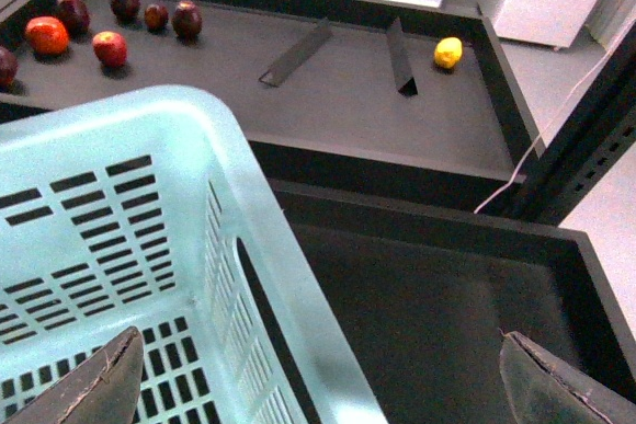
gripper aperture needed for the red apple @ (108, 43)? Tell me briefly.

Roughly 6.4 cm.

Which is nearest the camera out of the basket and the red apple @ (108, 43)? Tell me briefly.

The basket, it seems.

